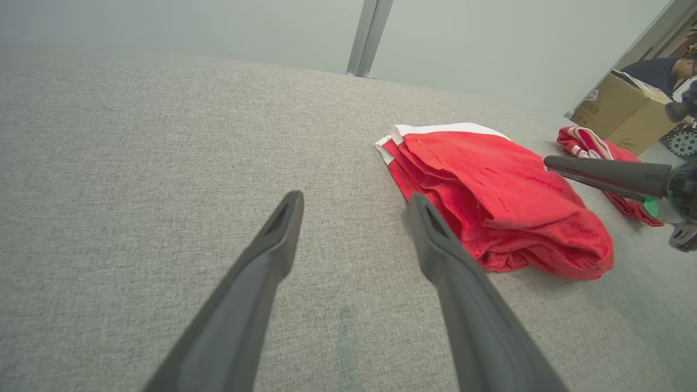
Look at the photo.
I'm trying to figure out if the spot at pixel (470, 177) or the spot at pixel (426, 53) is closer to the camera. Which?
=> spot at pixel (470, 177)
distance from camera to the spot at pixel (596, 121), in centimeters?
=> 102.1
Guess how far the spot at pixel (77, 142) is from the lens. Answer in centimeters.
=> 17.7
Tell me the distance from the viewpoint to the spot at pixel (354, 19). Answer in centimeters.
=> 59.5
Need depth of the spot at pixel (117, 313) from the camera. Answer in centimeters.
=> 12.4
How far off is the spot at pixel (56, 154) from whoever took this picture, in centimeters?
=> 16.7
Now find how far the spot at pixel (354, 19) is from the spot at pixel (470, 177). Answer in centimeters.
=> 54.2
